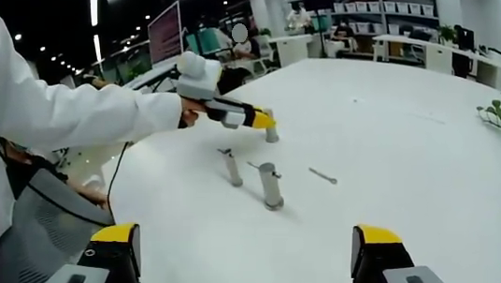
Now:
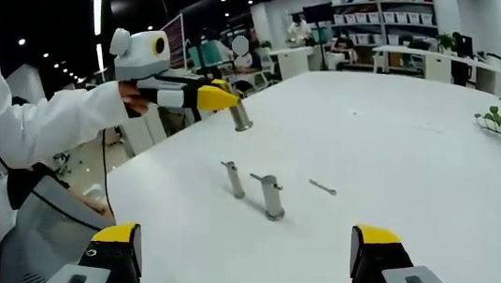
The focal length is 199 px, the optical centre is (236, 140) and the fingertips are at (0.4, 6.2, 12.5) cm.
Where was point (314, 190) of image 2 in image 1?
[314, 179]
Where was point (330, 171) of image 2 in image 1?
[330, 159]
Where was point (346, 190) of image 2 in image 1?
[346, 179]
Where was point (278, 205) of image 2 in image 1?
[277, 194]
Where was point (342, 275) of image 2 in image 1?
[343, 273]
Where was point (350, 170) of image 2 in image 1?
[350, 158]
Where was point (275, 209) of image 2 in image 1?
[274, 198]
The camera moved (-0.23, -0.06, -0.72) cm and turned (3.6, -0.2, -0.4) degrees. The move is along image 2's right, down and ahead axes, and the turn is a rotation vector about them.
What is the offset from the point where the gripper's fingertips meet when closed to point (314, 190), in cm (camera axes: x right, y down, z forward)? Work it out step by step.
Same point in image 1: (314, 179)
Lens distortion: small
With the camera's turn undone = (314, 179) rotated by (-3.6, 0.2, 0.4) degrees = (316, 193)
Disparity in y = 193 − 190 = 3 px, too small to triangulate
Depth ≈ 27.8 cm
Right of the camera ≈ 11.8 cm
Down from the camera ≈ 7.6 cm
From the fingertips = (right, down, depth) − fingertips = (11.8, 7.6, 27.8) − (0.4, 6.2, 12.5) = (11.4, 1.4, 15.3) cm
Between the fingers? no
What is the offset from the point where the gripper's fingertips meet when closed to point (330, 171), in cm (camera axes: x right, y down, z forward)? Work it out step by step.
Same point in image 1: (330, 159)
Lens distortion: small
With the camera's turn undone = (330, 159) rotated by (-3.6, 0.2, 0.4) degrees = (331, 172)
Disparity in x = 331 − 330 = 1 px, too small to triangulate
Depth ≈ 30.4 cm
Right of the camera ≈ 15.6 cm
Down from the camera ≈ 5.3 cm
From the fingertips = (right, down, depth) − fingertips = (15.6, 5.3, 30.4) − (0.4, 6.2, 12.5) = (15.2, -0.9, 17.9) cm
Between the fingers? no
